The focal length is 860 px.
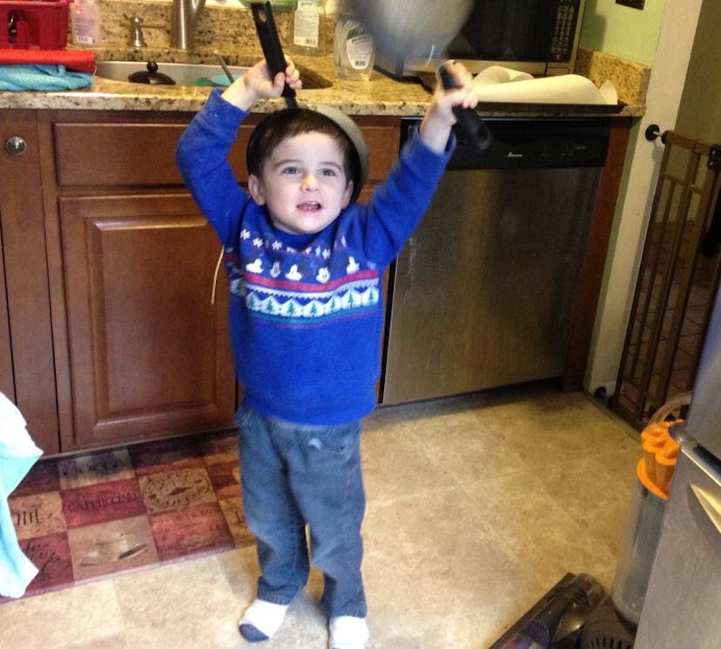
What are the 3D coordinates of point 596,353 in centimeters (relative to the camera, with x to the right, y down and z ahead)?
(65, 8, 239)

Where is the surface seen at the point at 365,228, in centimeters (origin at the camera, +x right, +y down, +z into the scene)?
(1, -14, 126)

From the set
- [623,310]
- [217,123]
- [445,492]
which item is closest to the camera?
[217,123]

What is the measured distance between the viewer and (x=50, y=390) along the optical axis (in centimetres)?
185

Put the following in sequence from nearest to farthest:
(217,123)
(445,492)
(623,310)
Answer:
(217,123)
(445,492)
(623,310)

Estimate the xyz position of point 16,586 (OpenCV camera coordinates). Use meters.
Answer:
(-0.45, 0.35, 1.13)

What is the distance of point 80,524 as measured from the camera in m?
1.80

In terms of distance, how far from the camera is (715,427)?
3.69 feet

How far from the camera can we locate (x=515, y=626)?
1529 mm

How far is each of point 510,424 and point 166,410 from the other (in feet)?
2.96

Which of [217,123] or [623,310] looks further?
[623,310]

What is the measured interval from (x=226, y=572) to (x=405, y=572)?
36cm

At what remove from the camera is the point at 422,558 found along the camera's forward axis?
1.77 m

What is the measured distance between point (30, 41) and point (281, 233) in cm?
80

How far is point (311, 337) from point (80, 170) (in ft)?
2.27

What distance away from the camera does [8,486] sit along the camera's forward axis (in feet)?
3.68

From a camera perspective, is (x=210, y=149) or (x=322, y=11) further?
(x=322, y=11)

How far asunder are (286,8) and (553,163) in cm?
82

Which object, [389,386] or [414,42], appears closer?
[414,42]

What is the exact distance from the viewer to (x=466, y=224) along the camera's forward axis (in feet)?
6.77

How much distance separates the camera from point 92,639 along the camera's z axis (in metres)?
1.53

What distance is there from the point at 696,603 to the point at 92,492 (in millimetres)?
1279

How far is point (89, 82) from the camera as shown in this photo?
5.35 feet
